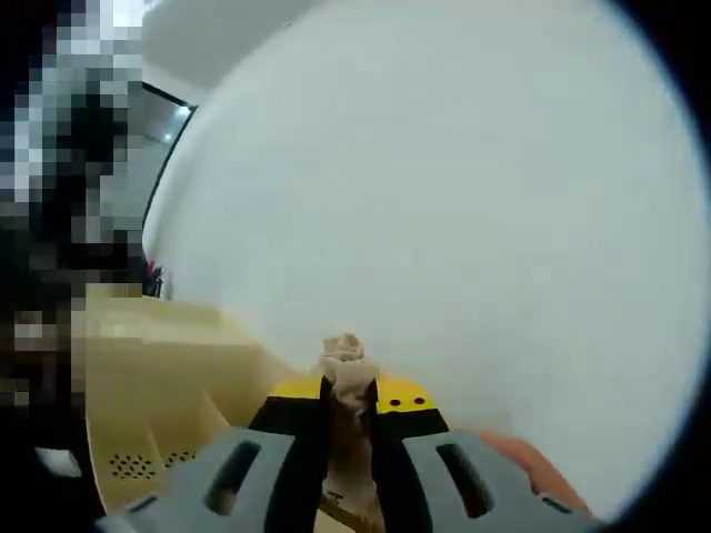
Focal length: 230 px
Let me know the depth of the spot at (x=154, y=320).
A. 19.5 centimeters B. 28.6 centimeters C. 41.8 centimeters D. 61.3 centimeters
A
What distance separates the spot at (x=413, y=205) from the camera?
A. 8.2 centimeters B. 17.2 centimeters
B
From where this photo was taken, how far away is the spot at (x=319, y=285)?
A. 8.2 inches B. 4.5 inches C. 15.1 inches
A
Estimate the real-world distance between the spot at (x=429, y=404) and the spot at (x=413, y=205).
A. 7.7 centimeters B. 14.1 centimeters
B
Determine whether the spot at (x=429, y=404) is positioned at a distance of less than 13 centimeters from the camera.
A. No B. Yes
B
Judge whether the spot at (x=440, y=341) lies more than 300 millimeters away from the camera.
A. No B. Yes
A
